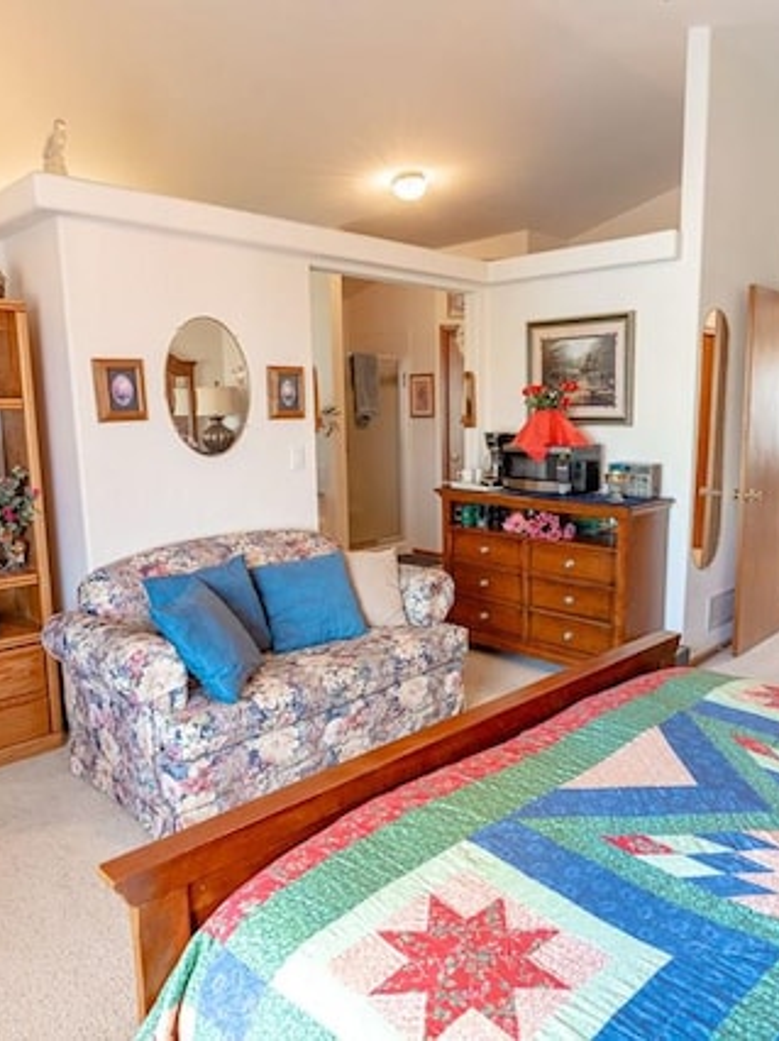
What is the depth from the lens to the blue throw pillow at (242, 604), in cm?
289.1
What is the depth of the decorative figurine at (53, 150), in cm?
296.9
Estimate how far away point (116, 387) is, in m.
2.994
